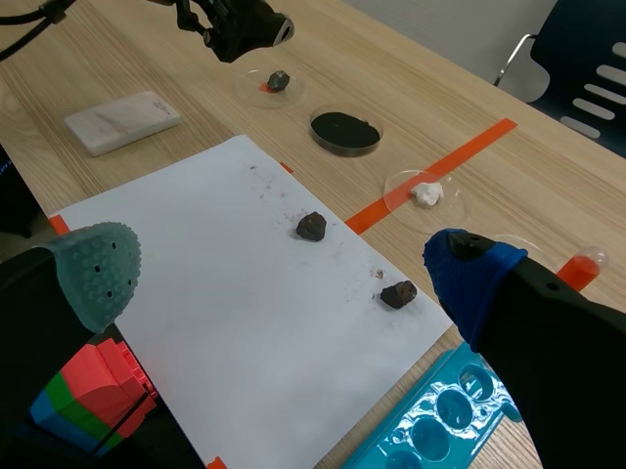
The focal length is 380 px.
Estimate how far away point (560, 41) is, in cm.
98.4
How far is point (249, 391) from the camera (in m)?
0.268
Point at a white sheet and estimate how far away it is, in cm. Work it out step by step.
Pixel: (225, 283)
Opposite edges: (149, 376), (319, 202)
Apparent size = sqrt((319 - 149)**2 + (376 - 202)**2) = 243 px
Actual size ~ 21.4 cm
Distance = focal length * actual size / apparent size = 380 * 21.4 / 243 = 33.5 cm
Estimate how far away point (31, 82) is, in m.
0.449
